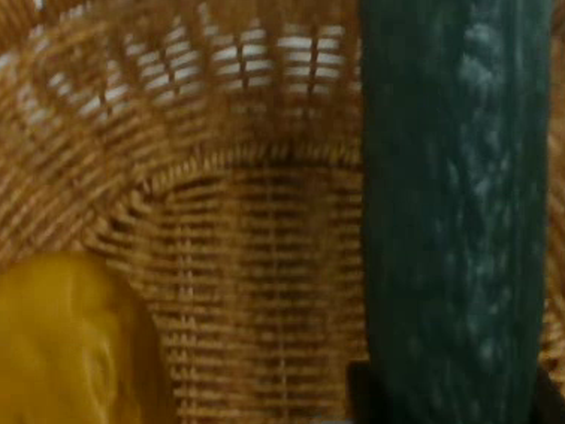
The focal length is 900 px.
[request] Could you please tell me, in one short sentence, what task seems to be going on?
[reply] A long dark green object seems to be being put into or taken out of a wicker basket.
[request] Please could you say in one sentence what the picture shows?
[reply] A close, blurry view of a brown woven basket with a smooth yellow rounded object at the lower left and a long dark green object, like a cucumber, on the right.
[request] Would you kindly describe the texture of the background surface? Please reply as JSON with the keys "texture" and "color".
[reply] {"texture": "woven", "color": "brown"}
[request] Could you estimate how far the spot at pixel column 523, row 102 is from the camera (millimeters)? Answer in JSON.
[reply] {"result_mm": 137}
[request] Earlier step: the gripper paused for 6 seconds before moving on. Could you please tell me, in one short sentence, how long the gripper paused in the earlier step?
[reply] The gripper paused for 6 seconds.
